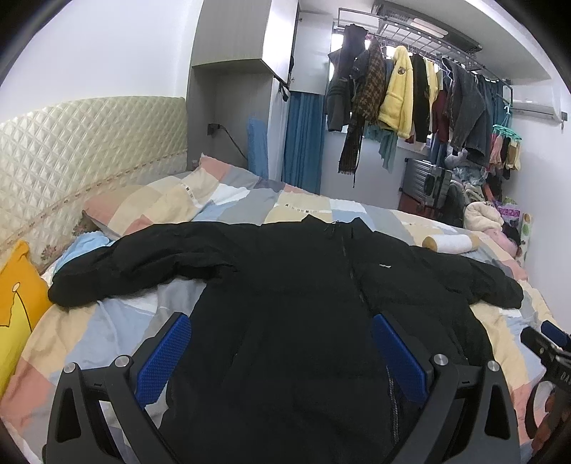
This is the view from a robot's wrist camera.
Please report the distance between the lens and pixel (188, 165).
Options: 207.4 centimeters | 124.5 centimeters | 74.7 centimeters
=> 124.5 centimeters
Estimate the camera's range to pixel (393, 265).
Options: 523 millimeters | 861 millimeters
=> 523 millimeters
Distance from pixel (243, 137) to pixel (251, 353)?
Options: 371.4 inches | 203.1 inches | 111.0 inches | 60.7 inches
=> 60.7 inches
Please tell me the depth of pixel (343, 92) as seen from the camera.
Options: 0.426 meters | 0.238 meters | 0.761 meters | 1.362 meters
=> 1.362 meters
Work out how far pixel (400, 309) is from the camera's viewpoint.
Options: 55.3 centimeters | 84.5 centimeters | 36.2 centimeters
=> 36.2 centimeters
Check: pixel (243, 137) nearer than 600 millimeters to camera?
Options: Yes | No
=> No
